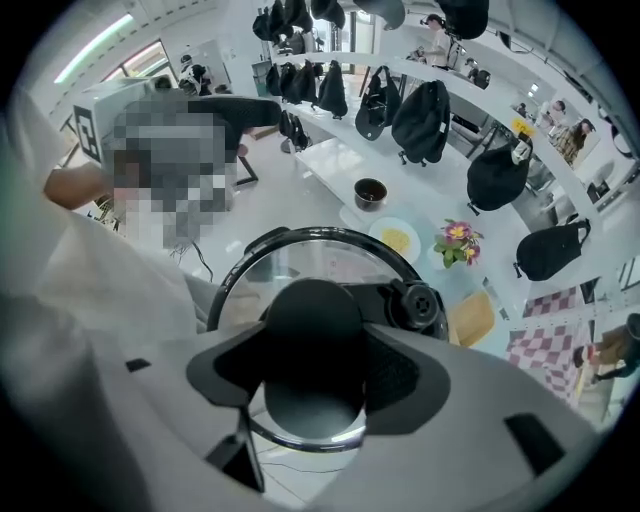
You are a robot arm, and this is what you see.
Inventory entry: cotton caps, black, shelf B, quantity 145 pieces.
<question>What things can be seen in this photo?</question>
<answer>There are black bags and caps on a white rack, a dark bowl, a plate of yellow food, pink flowers, a tan board, checkered cloth, a round clear lid with a black rim, and some people.</answer>
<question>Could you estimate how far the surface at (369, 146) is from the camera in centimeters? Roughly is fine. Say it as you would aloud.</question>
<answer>Fifty-nine centimetres</answer>
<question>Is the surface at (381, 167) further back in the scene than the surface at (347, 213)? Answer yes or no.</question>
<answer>No</answer>
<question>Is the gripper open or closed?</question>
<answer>The gripper is partly closed, with its jaws on either side of something.</answer>
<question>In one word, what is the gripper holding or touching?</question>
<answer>Lid</answer>
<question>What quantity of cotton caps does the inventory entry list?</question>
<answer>The entry lists 145 pieces.</answer>
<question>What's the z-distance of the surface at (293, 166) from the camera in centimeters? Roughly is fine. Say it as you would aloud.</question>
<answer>One hundred fifty centimetres</answer>
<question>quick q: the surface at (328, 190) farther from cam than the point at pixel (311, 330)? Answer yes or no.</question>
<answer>Yes</answer>
